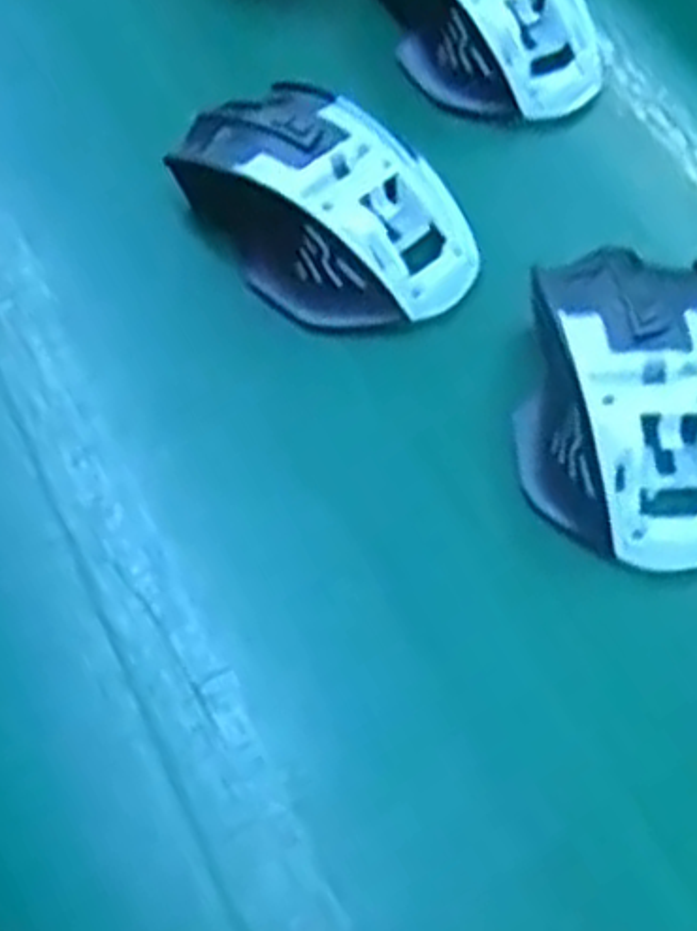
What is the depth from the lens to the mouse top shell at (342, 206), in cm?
45.1
